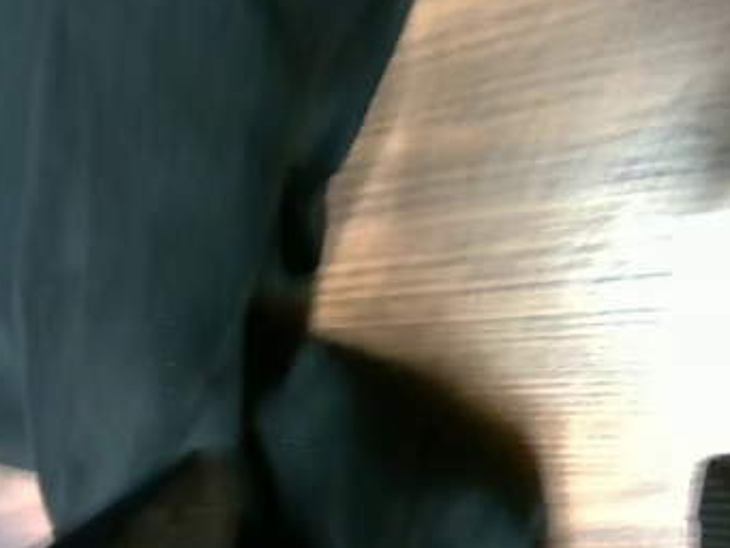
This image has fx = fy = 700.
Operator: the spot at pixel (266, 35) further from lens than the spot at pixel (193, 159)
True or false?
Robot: False.
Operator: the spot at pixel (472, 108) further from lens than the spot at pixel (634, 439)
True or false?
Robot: False.
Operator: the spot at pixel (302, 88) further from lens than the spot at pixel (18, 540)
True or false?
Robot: False.
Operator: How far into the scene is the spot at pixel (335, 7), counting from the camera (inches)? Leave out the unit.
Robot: 4.5
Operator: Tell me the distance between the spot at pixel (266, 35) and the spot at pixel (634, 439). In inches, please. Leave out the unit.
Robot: 4.4
